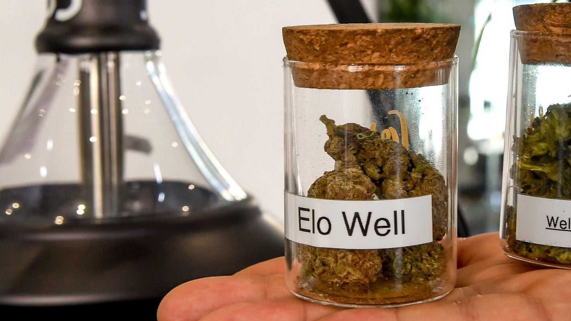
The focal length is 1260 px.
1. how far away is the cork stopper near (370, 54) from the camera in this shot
About 33.9 cm.
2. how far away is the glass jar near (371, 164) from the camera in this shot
About 34.2 cm.
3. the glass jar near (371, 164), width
4.6 cm
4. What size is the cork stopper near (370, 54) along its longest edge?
4.6 cm, roughly.
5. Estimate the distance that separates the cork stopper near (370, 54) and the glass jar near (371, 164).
Approximately 3.0 cm.
